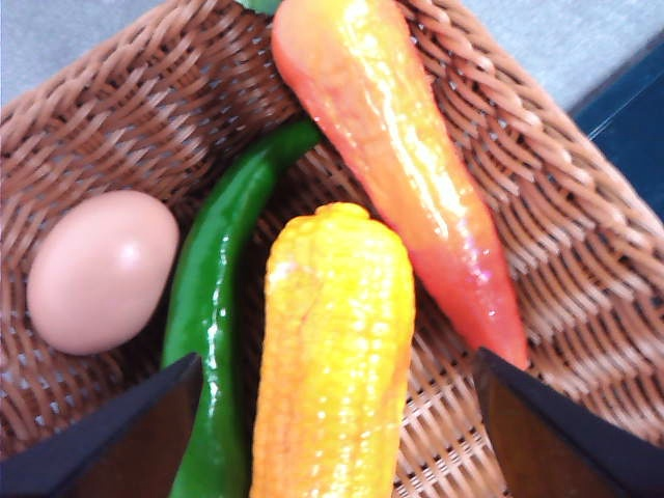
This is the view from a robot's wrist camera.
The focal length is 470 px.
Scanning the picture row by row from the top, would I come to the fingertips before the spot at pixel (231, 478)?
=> Yes
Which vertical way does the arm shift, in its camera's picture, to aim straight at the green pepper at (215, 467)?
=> Down
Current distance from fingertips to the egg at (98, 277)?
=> 9.0 cm
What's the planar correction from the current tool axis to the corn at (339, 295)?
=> Left 0.1 cm, up 1.2 cm
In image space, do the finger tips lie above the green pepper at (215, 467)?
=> Yes
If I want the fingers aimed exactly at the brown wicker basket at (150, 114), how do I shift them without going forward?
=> Left 6.9 cm, up 5.7 cm
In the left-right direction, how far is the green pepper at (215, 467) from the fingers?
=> Left 4.0 cm
